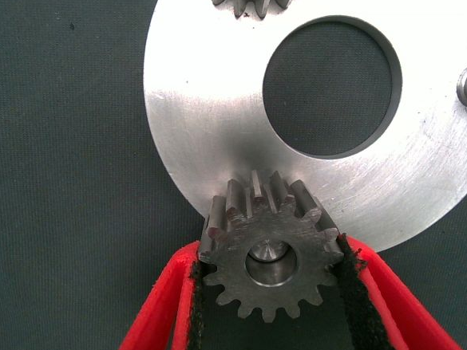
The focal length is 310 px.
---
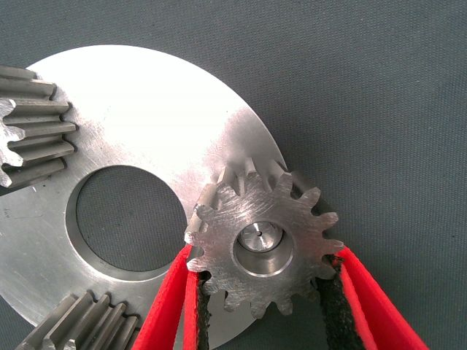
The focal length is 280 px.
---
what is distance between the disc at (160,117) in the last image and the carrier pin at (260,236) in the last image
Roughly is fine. 6 centimetres
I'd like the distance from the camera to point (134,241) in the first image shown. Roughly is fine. 13 centimetres
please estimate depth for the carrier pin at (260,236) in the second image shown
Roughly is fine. 8 centimetres
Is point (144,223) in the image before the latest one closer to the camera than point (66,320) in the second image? No
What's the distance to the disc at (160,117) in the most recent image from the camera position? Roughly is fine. 10 centimetres
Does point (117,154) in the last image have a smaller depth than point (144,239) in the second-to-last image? Yes
